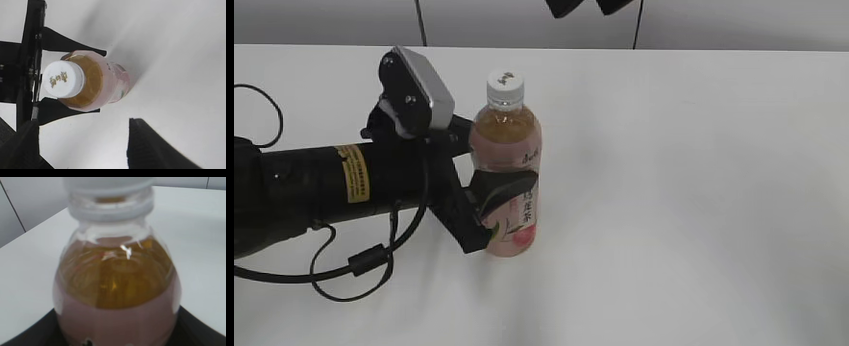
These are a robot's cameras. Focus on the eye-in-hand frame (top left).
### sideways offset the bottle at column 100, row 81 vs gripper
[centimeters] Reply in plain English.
In the left-right direction, the bottle at column 100, row 81 is displaced from the claw by 1.9 centimeters right.

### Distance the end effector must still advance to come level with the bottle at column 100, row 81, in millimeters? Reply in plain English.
Measured along the approach axis, the fingertips are short of the bottle at column 100, row 81 by 128 millimeters.

